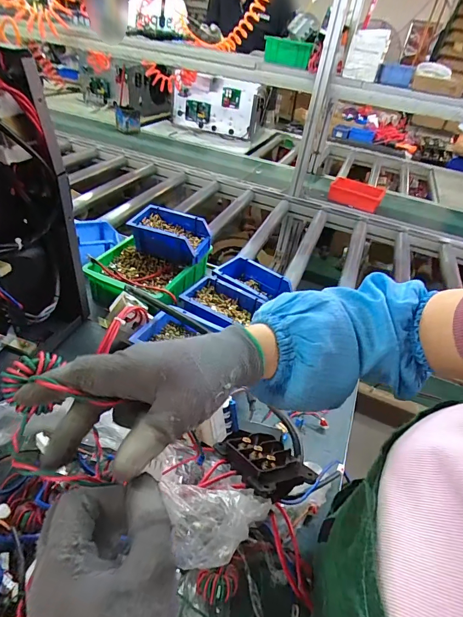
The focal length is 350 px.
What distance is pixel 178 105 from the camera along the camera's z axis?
5.590 feet

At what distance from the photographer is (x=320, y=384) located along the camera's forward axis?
30.5cm

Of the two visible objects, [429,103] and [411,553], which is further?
[429,103]

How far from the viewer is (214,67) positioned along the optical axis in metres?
1.14

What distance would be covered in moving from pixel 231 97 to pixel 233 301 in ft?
4.34

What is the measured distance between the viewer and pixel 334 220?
4.382 feet

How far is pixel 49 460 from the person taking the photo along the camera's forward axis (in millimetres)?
233

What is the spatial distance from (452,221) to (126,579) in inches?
60.86

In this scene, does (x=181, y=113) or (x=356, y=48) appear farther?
(x=181, y=113)

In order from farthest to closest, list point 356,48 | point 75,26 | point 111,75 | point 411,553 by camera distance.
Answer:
1. point 111,75
2. point 75,26
3. point 356,48
4. point 411,553

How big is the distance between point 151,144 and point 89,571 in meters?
1.59

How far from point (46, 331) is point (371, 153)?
1969 mm

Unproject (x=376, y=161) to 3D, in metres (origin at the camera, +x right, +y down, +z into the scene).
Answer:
(0.828, -0.844, 2.023)

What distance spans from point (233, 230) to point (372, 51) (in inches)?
56.08

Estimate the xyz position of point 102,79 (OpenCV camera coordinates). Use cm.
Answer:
(-62.7, -111.5, 171.4)

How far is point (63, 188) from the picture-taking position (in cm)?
51.8

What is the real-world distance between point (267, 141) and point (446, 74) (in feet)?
2.84

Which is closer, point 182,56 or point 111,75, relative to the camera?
point 182,56

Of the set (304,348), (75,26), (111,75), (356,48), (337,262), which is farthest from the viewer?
(337,262)

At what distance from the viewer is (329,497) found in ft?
1.57

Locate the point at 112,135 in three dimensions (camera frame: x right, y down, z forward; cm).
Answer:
(-50.9, -73.9, 150.8)

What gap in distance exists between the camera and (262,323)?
0.30 metres

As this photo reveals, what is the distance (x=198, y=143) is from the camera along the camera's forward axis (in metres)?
1.66
